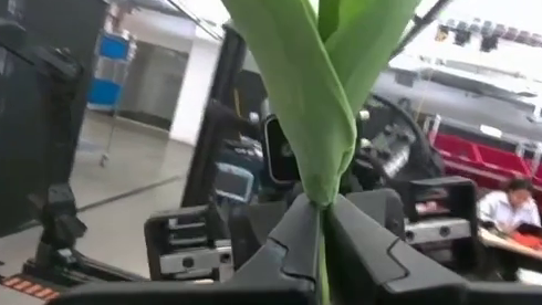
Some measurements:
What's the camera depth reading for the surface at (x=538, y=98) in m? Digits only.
4.13

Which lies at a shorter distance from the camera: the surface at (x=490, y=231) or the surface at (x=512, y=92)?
surface at (x=490, y=231)

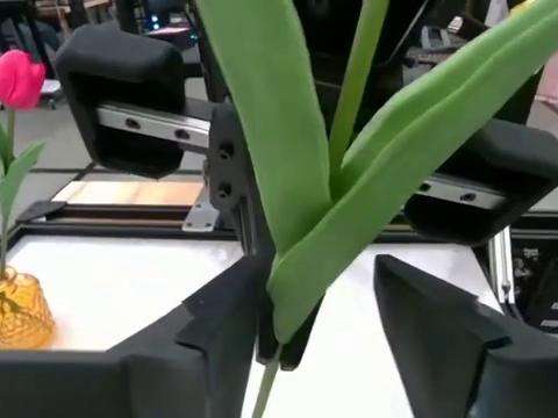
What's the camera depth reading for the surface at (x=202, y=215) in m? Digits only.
0.64

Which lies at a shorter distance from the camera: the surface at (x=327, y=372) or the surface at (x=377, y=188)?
surface at (x=377, y=188)

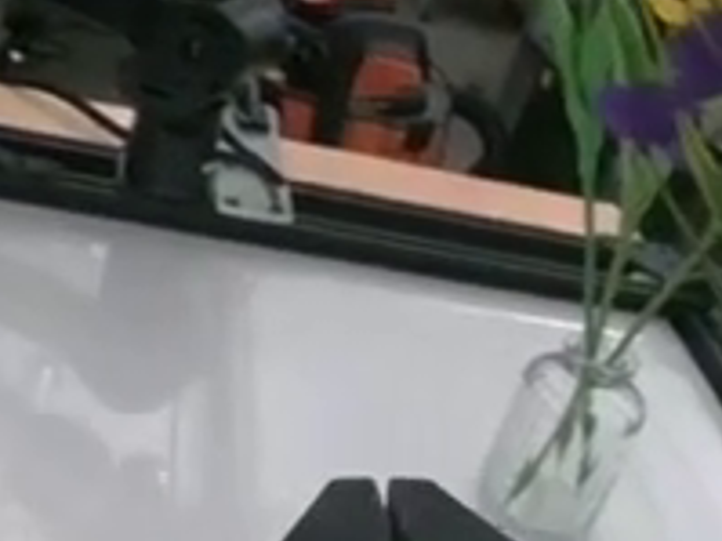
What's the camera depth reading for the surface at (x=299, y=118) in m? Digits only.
2.24

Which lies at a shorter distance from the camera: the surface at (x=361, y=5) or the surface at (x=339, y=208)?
surface at (x=339, y=208)

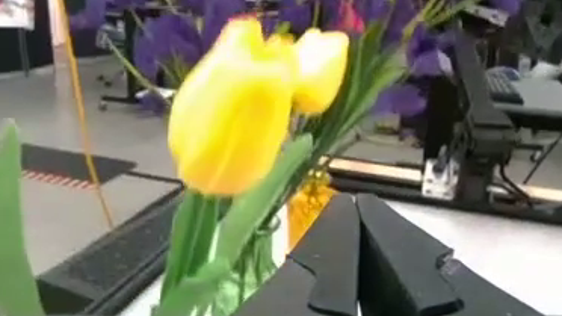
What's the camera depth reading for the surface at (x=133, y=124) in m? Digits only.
4.31

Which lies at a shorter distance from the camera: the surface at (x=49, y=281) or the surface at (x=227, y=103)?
surface at (x=227, y=103)

